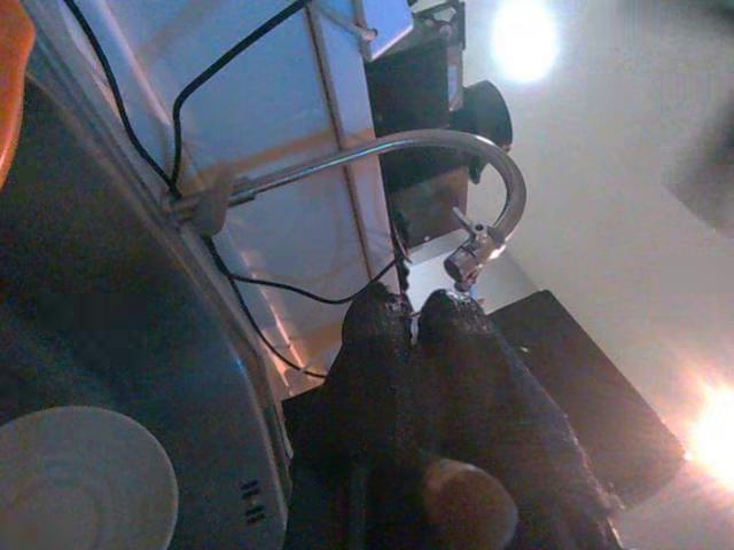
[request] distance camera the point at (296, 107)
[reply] 18.9 inches
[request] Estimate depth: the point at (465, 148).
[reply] 17.8 inches
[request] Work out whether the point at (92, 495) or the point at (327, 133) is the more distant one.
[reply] the point at (327, 133)
